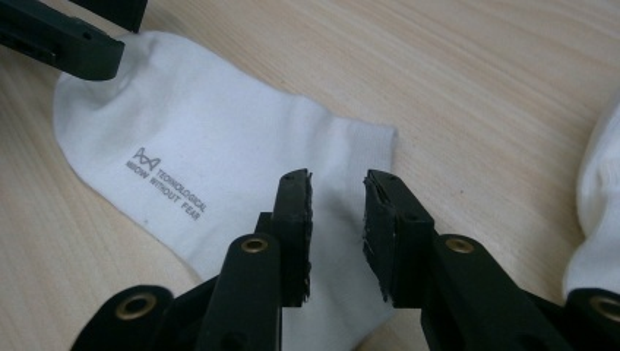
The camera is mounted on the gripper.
How far is the spot at (x=51, y=114) away from the spot at (x=199, y=66), in millimetres? Use a full sentence. -> The estimated distance from the spot at (x=199, y=66) to the spot at (x=51, y=114) is 75 millimetres.
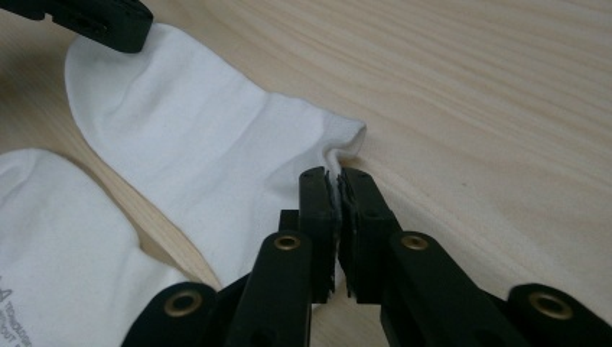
How far is the spot at (x=316, y=90) away from the spot at (x=417, y=61), in millimetres? Use a full sentence. -> The estimated distance from the spot at (x=417, y=61) to the spot at (x=316, y=90) is 55 millimetres.
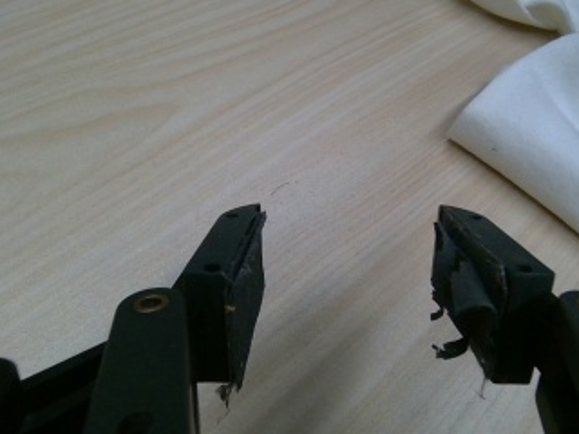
How far is the spot at (x=268, y=188) away from the spot at (x=552, y=89), in millimetres? Use a full sentence. -> The estimated distance from the spot at (x=552, y=89) to the spot at (x=268, y=188) is 133 millimetres.
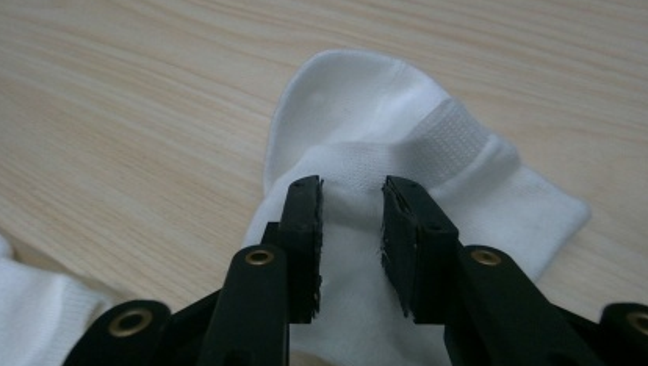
How far is the spot at (x=514, y=165) away from the spot at (x=608, y=11), in millimetres? Use a full sentence. -> The estimated distance from the spot at (x=608, y=11) to the spot at (x=514, y=165) is 110 millimetres.
